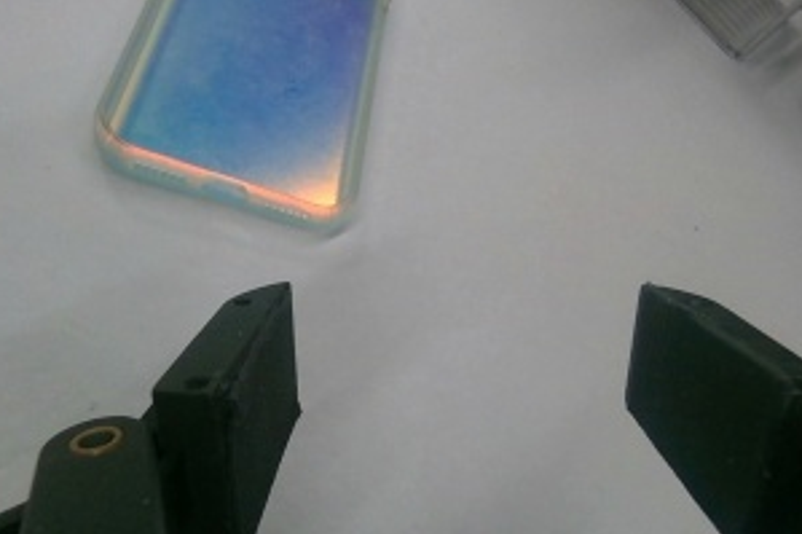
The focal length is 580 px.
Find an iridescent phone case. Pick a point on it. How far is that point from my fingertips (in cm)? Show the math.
Where the fingertips would meet: at (457, 330), depth ~ 11.2 cm
Iridescent phone case: at (232, 111), depth ~ 18.0 cm
Ahead = object depth - fingertip depth = 18.0 - 11.2 = 6.8 cm
Right of the fingertips ~ -6.4 cm
Down from the fingertips ~ -6.7 cm
Total distance = sqrt(ahead**2 + right**2 + down**2) = sqrt(6.8**2 + (-6.4)**2 + (-6.7)**2) = 11.5 cm
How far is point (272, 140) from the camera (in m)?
0.18
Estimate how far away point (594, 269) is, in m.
0.21
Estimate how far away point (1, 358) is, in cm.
13.2
